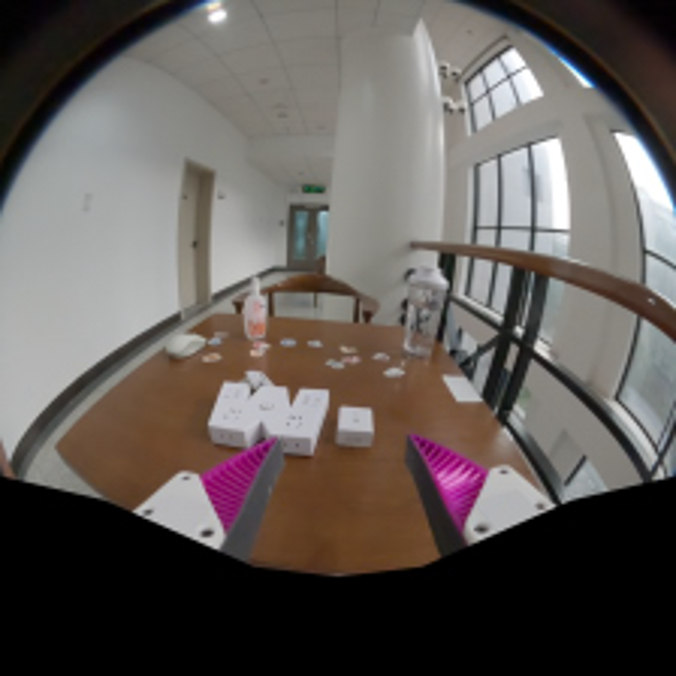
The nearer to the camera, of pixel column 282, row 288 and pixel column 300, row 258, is pixel column 282, row 288.
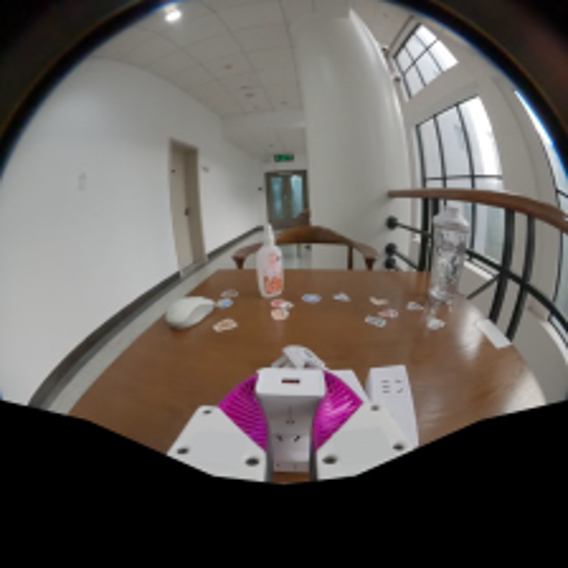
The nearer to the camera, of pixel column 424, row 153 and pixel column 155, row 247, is pixel column 155, row 247.
